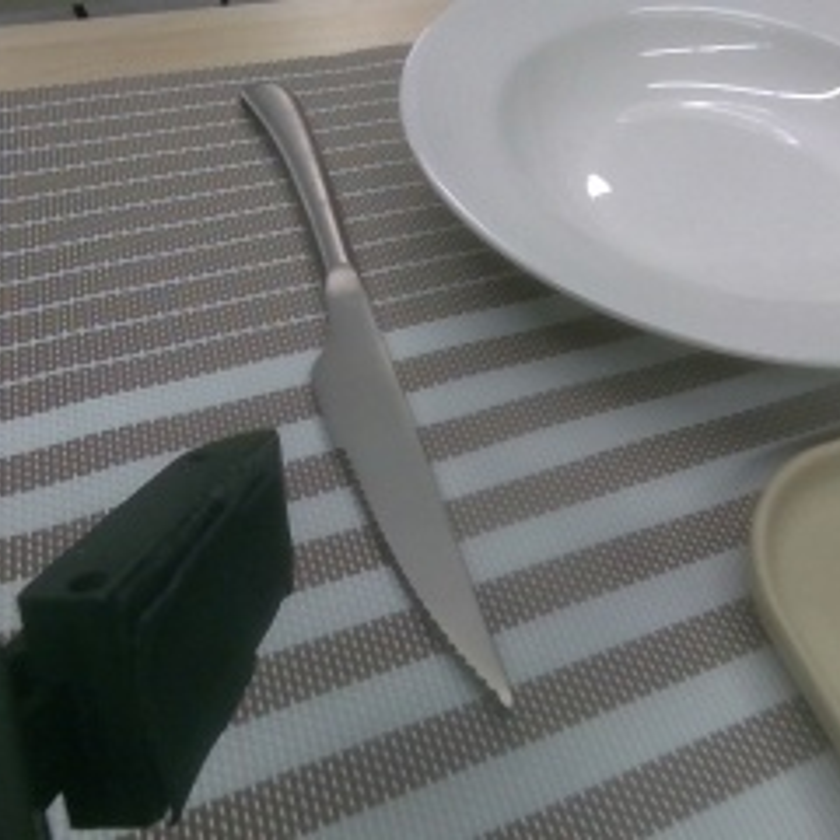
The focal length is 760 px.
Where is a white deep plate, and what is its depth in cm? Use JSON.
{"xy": [782, 173], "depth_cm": 25.9}
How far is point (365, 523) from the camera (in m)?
0.172
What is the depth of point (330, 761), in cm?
14.2
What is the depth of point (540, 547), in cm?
17.2
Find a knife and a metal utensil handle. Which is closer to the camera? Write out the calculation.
Knife: pixel (355, 386), depth ≈ 19.2 cm
Metal utensil handle: pixel (267, 96), depth ≈ 26.0 cm
Depths: 19.2 < 26.0
Closer to the camera: knife
